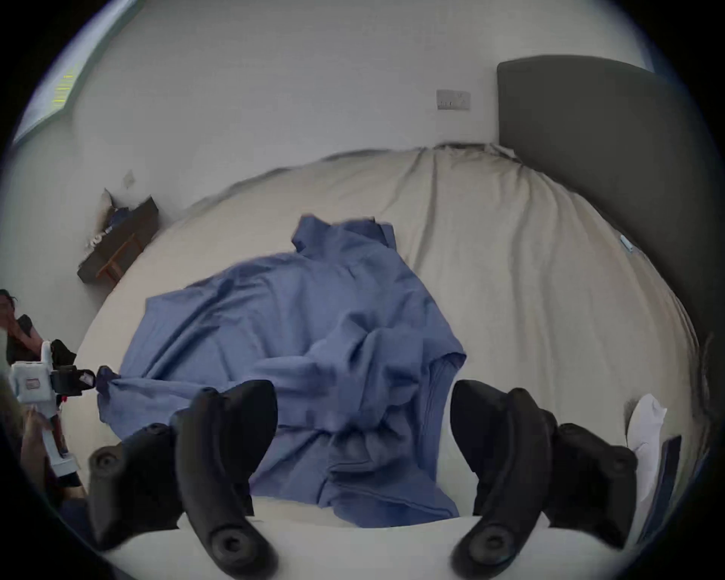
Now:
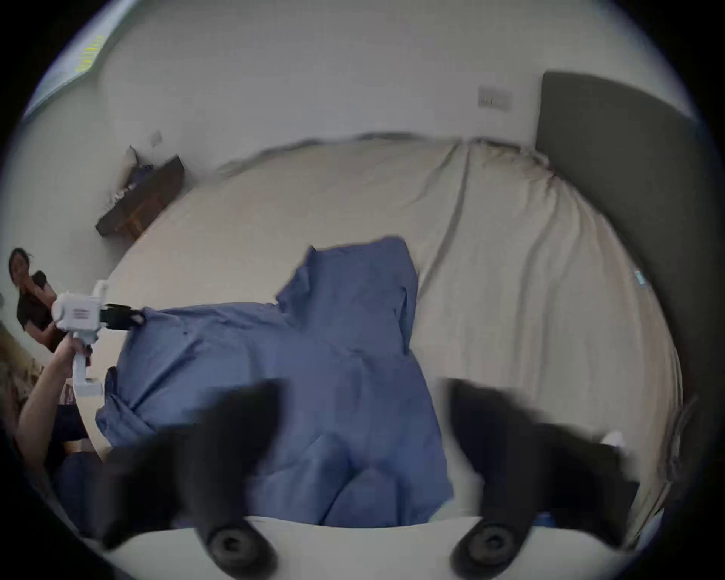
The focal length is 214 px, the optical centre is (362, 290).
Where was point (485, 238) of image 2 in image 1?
[464, 233]
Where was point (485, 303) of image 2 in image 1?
[478, 297]
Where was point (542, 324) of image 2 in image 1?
[542, 308]
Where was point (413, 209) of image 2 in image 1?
[385, 217]
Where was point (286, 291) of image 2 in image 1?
moved
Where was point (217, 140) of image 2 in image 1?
[188, 177]
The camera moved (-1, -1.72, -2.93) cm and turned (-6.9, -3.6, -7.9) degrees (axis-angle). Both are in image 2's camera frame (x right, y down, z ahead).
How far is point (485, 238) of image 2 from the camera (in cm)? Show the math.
Same point in image 1: (464, 233)
Lens distortion: too large to triangulate
Estimated depth ≈ 34.5 cm
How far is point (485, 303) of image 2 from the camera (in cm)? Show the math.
Same point in image 1: (478, 297)
Lens distortion: too large to triangulate
Estimated depth ≈ 26.6 cm
